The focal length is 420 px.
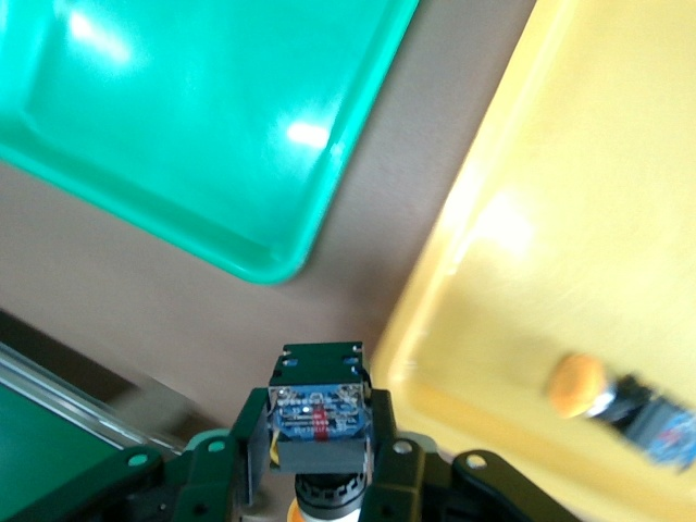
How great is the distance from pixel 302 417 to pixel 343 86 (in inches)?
8.11

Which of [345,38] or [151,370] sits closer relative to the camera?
[345,38]

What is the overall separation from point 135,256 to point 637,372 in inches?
13.58

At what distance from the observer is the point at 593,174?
25.4cm

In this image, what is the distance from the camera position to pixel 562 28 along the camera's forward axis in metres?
0.241

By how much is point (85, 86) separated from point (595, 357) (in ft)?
1.269

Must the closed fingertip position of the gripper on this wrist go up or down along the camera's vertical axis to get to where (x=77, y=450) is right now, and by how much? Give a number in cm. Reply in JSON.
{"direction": "down", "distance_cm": 4.9}

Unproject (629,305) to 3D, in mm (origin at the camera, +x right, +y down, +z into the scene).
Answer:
(174, 26, 260)

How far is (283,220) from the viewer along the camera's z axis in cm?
28.0

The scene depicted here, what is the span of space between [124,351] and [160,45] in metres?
0.216

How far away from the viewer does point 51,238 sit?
0.997ft

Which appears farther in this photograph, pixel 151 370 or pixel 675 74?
pixel 151 370

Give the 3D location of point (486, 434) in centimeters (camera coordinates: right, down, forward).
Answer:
(8.6, 10.9, 26.5)

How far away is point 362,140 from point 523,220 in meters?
0.113

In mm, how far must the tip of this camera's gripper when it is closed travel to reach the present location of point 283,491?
176

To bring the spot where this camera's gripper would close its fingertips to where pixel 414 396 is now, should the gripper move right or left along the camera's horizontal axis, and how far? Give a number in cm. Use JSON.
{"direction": "right", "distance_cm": 5.2}

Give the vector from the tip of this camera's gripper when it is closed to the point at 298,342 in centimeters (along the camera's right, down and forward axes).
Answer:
(-2.5, -0.5, 12.5)

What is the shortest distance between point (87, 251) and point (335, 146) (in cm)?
19.6

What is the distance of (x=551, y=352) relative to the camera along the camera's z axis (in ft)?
0.883

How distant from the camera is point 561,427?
0.274 meters

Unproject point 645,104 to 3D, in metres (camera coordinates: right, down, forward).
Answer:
(0.174, -0.093, 0.246)

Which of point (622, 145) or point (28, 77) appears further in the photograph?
point (28, 77)

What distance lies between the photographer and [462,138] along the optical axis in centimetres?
26.1

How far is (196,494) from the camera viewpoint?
91 millimetres

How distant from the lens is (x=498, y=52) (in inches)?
9.97
